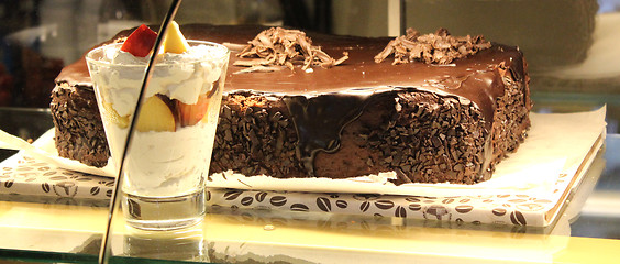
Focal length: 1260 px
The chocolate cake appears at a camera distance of 73.1 centimeters.
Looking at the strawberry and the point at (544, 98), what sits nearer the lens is the strawberry.
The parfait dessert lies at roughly 65.2 centimeters from the camera.
